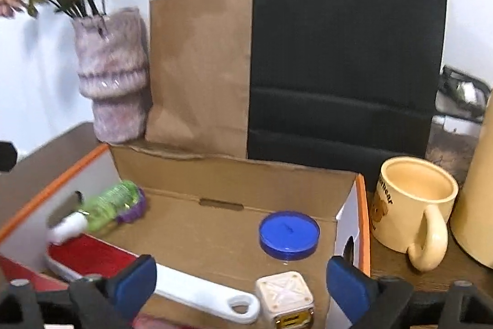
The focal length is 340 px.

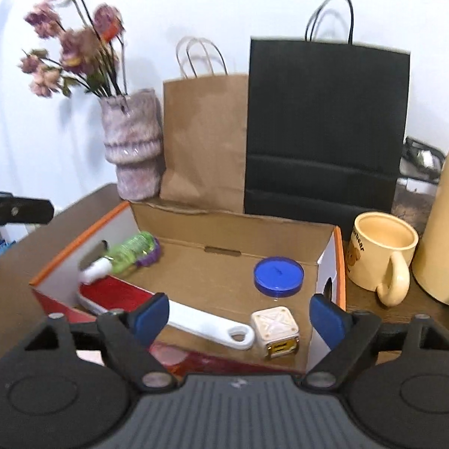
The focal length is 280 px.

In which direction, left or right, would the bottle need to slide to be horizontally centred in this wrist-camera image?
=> right
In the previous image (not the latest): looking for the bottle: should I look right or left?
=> left
